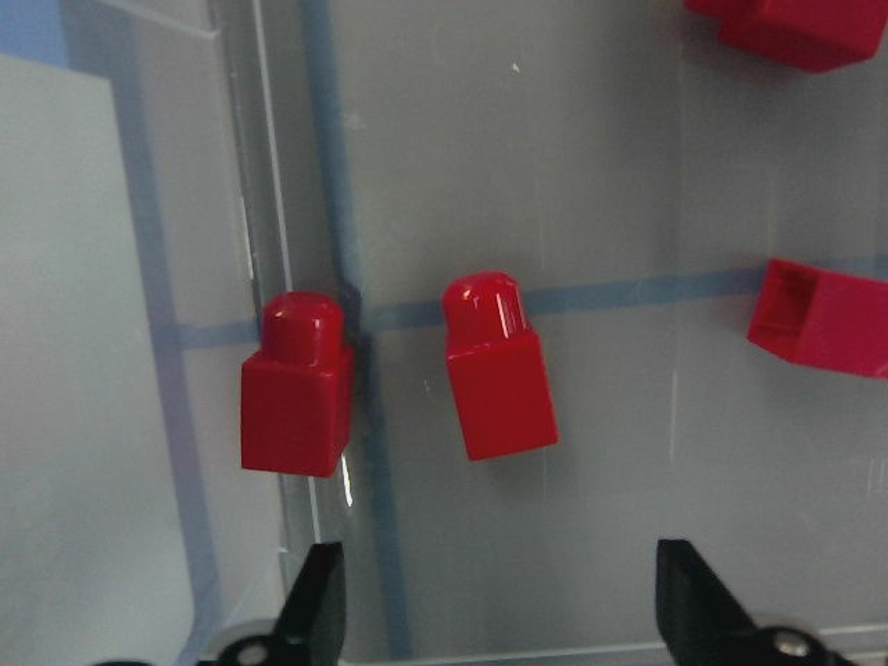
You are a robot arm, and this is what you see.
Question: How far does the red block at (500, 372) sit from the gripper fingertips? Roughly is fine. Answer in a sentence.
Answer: Distance from the claw tips to the red block at (500, 372) is estimated at 6 centimetres.

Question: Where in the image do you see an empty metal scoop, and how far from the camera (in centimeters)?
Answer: No empty metal scoop in view, so I can't say.

